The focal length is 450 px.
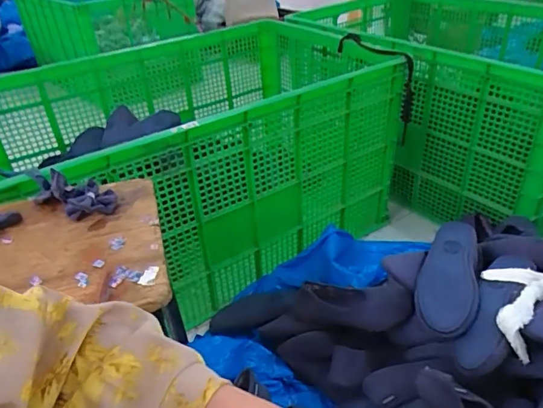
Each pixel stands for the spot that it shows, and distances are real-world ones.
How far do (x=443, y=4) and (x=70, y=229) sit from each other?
179.8cm

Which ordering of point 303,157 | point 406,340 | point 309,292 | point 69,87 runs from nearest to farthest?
1. point 406,340
2. point 309,292
3. point 303,157
4. point 69,87

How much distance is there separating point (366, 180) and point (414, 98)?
0.309 m

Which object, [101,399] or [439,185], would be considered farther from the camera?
[439,185]

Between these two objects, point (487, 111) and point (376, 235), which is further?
point (376, 235)

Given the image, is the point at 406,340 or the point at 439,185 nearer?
the point at 406,340

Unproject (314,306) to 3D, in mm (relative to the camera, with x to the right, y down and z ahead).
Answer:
(96, 229, 999)

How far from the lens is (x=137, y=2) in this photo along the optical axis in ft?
8.094

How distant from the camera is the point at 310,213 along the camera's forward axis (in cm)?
127.8

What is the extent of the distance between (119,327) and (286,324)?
29.77 inches

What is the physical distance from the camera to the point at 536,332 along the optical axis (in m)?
0.691

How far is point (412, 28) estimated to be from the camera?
2.164 meters

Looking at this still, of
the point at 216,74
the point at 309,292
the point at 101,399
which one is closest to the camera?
the point at 101,399

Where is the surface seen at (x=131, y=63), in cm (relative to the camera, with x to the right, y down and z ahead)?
(-44.4, -44.4, 141.4)

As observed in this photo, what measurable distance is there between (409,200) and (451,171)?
212 mm

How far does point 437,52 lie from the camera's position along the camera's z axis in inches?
46.40

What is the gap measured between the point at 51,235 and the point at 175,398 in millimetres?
465

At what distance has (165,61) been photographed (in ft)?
5.004

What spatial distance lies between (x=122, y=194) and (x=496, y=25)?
6.169 ft

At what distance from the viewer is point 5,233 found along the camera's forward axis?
0.647 m

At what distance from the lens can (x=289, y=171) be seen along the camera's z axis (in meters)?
1.118

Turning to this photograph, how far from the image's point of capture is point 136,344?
29.1 centimetres

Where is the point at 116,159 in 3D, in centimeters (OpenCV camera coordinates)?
(-28.9, -8.4, 83.0)
